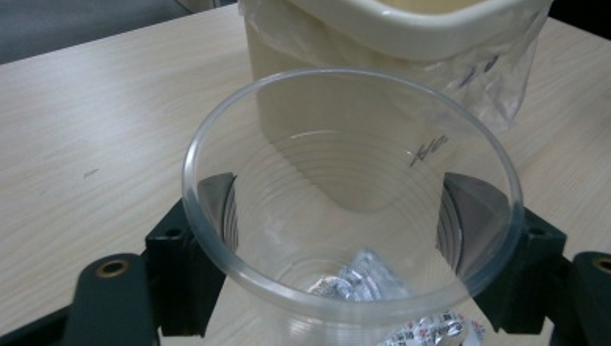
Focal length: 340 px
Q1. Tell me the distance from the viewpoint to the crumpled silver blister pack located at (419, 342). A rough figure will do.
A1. 0.18 m, roughly.

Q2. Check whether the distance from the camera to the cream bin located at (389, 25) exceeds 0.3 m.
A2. No.

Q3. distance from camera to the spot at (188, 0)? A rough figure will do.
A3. Roughly 1.80 m from the viewpoint.

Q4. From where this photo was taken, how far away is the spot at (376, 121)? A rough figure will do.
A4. Somewhere near 0.12 m.

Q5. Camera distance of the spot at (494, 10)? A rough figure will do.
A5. The spot at (494, 10) sits about 0.15 m away.

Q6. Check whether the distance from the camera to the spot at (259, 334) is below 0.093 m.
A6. No.

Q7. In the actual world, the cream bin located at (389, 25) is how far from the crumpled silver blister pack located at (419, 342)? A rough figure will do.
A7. It comes to 0.16 m.

